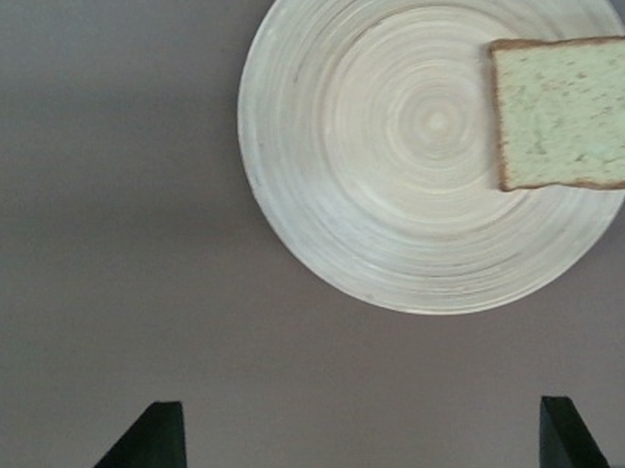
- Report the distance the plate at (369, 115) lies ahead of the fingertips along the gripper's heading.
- 0.321 meters.
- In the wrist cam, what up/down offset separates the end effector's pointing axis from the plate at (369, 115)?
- Up by 0.088 meters.
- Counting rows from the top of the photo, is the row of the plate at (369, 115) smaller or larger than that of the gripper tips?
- Smaller.
